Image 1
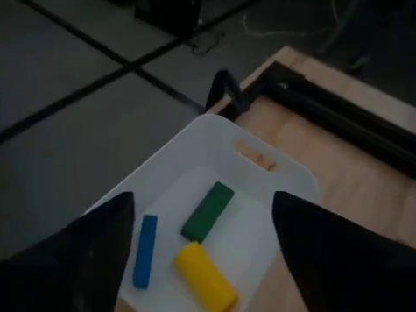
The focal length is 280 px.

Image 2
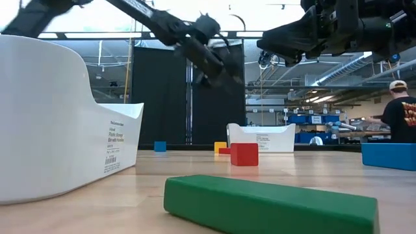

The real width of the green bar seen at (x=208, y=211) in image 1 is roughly 0.024 meters.
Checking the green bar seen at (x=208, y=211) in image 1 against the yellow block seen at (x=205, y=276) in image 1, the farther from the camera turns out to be the green bar.
